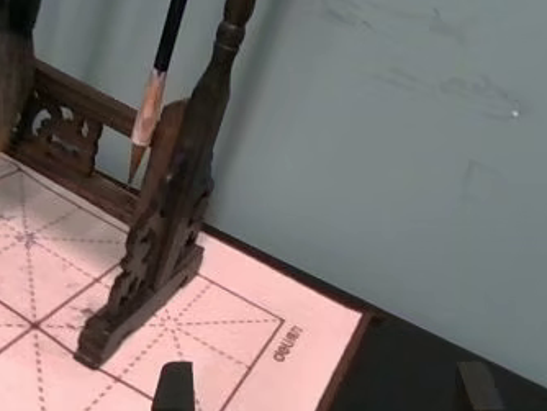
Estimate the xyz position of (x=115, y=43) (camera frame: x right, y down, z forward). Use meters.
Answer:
(-0.105, -0.109, 0.429)

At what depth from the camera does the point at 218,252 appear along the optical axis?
1.380ft

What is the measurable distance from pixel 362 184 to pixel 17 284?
0.210 meters

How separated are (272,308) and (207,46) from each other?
0.170 m

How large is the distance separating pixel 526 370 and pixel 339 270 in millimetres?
137

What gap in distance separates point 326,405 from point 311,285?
101mm

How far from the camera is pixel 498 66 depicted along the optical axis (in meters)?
0.362

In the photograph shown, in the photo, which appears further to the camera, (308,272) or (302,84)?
(308,272)

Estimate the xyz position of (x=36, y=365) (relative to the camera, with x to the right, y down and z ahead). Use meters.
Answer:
(-0.107, 0.073, 0.298)

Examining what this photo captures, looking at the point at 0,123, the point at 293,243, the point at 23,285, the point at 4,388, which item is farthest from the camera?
the point at 293,243

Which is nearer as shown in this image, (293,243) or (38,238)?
(38,238)

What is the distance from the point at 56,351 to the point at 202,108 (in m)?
0.134

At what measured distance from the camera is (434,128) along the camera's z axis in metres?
0.385

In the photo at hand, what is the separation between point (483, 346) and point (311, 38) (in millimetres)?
229

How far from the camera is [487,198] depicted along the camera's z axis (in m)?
0.390

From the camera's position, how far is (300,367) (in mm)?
353

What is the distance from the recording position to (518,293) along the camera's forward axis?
0.405 meters

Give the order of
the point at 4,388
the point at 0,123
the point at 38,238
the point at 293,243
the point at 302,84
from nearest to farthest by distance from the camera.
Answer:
the point at 4,388 < the point at 0,123 < the point at 38,238 < the point at 302,84 < the point at 293,243

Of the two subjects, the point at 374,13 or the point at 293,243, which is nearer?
the point at 374,13

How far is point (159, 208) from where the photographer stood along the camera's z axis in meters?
0.302

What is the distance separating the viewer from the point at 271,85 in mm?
406

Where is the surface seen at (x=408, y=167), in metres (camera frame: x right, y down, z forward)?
(0.084, -0.024, 0.398)

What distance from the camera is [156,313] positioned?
0.353 meters
